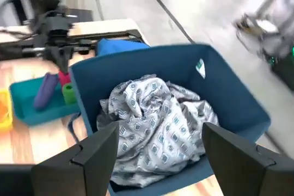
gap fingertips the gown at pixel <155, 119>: 299 millimeters
